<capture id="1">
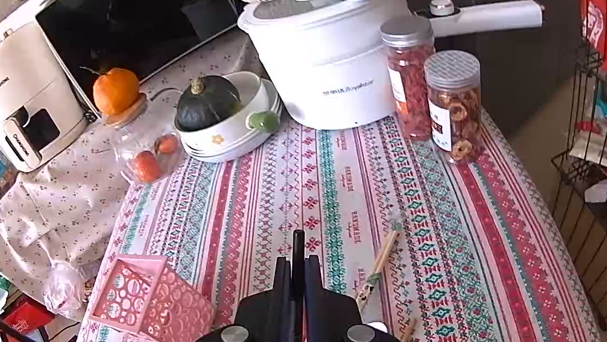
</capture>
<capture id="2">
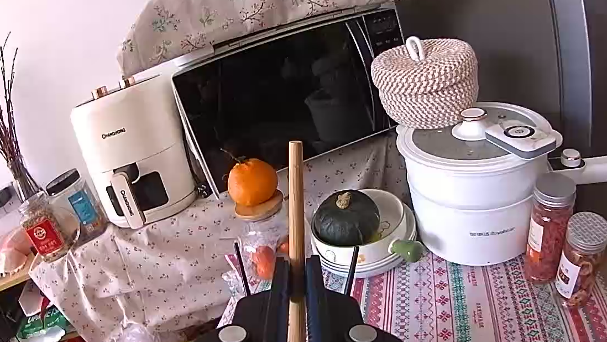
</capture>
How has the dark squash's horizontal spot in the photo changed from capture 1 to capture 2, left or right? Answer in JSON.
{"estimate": "right"}
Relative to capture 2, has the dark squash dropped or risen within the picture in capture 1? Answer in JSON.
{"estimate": "risen"}
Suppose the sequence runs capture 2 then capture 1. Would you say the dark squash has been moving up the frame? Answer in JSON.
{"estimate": "yes"}
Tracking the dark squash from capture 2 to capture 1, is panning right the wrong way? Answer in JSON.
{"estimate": "yes"}
